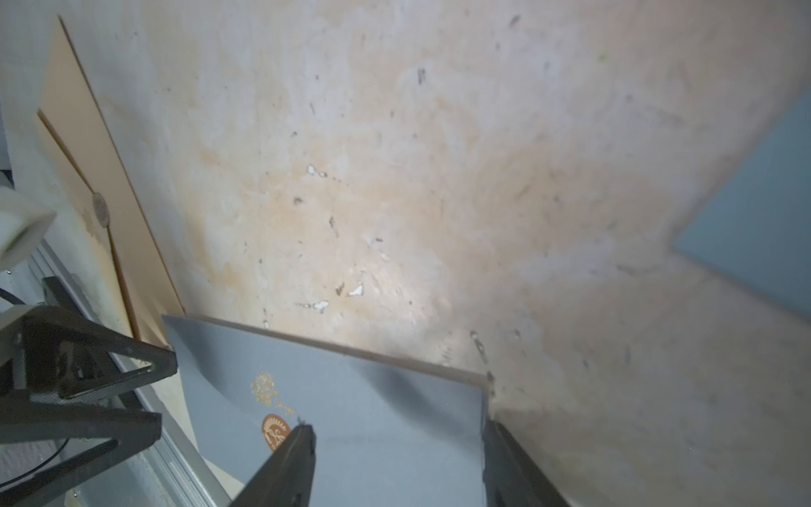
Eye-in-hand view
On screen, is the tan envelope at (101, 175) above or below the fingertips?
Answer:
Above.
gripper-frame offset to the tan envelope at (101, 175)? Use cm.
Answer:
Left by 22.1 centimeters / up by 5.2 centimeters / forward by 15.1 centimeters.
